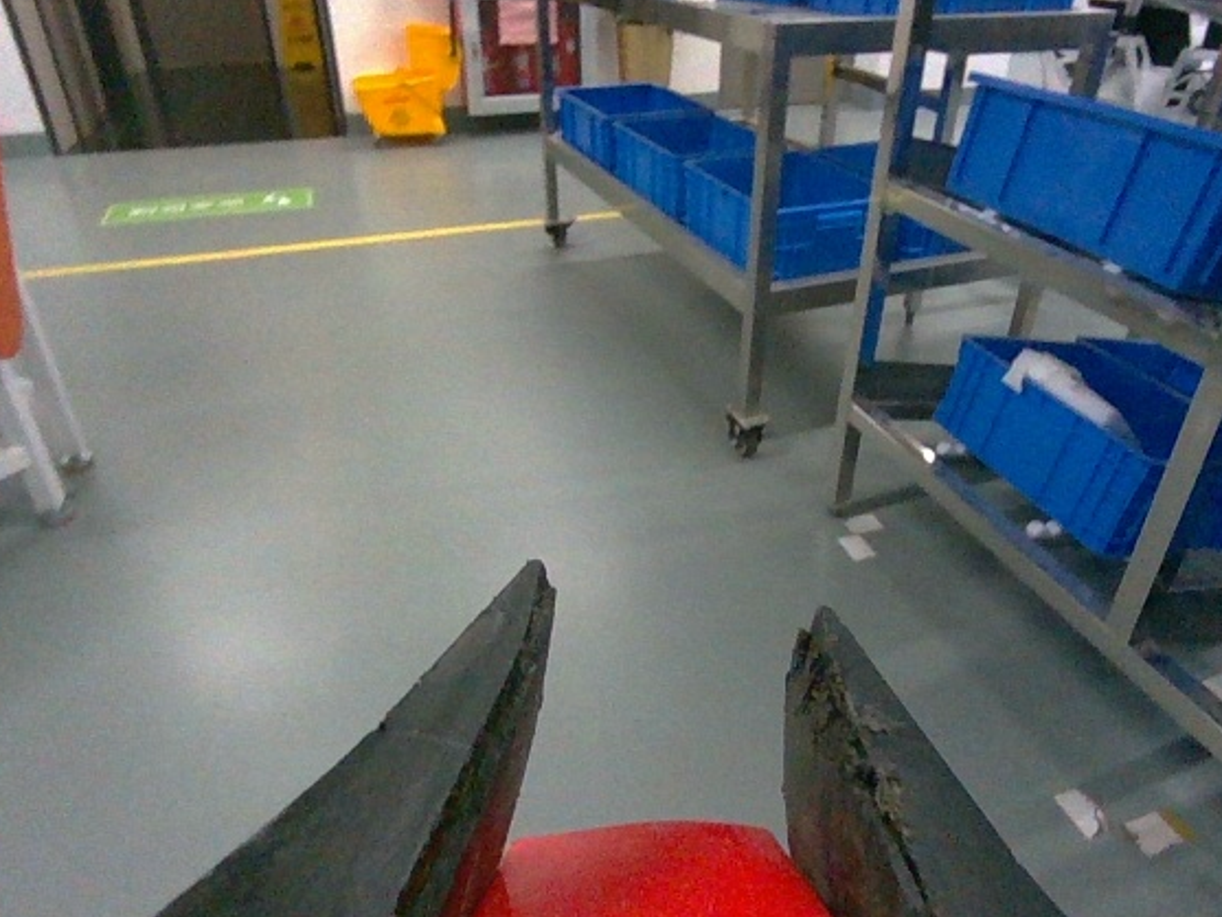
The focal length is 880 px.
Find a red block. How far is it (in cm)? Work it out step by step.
Pixel: (630, 882)
Endpoints: (496, 879), (804, 879)
Apparent size = 804 - 496 = 308 px
Real size ≈ 2.7 cm
Distance = focal length × real size / apparent size = 880 × 2.7 / 308 = 7.7 cm
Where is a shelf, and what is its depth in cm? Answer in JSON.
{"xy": [760, 216], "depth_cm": 164.7}
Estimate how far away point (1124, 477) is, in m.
1.209
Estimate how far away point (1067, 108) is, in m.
1.145
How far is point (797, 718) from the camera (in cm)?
9.1
